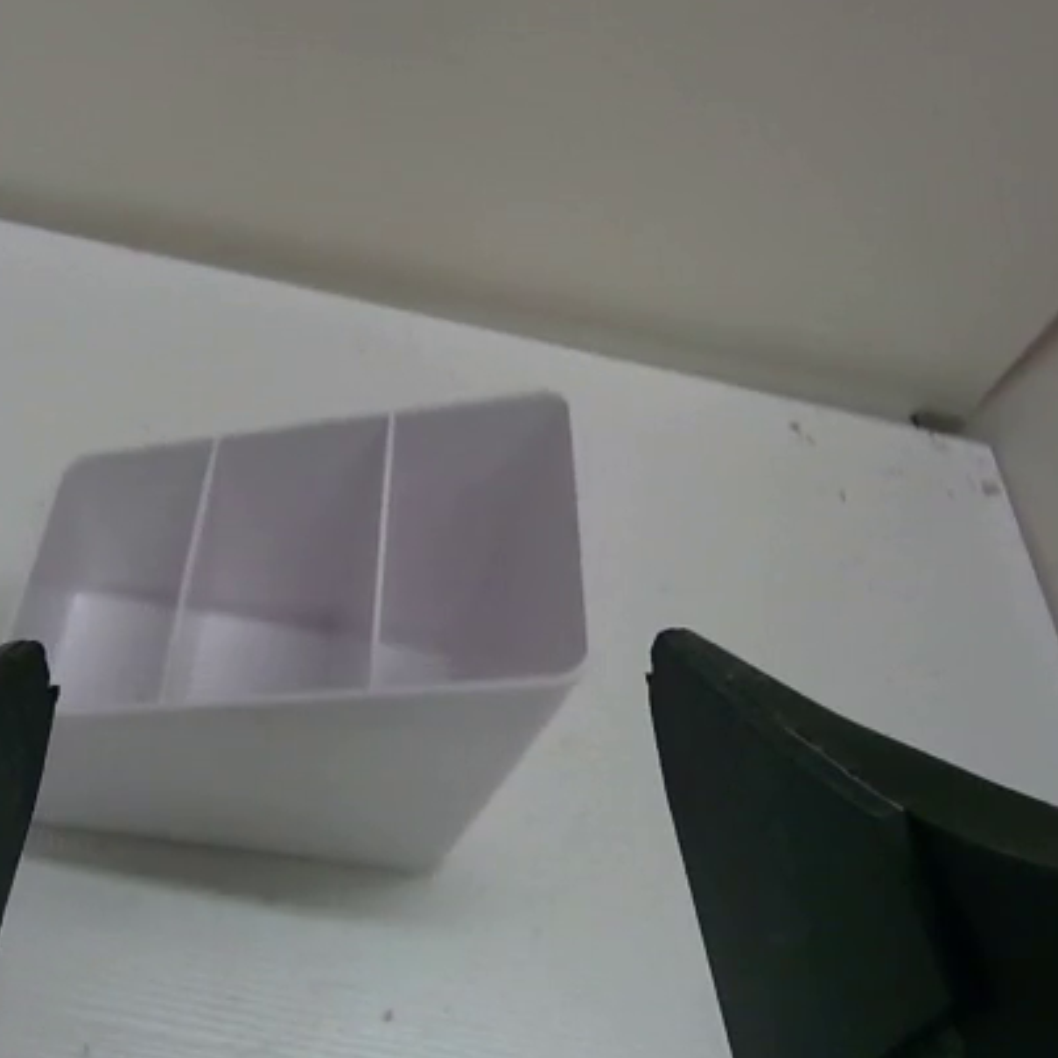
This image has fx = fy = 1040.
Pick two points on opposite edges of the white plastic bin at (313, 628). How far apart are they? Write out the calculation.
Real size ≈ 13.3 cm
Edge pixels: (281, 429), (331, 857)
Size in pixels = √((331 - 281)² + (857 - 429)²) = 431 px
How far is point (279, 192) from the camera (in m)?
0.488
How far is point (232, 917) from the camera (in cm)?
31.6
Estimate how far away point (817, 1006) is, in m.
0.093
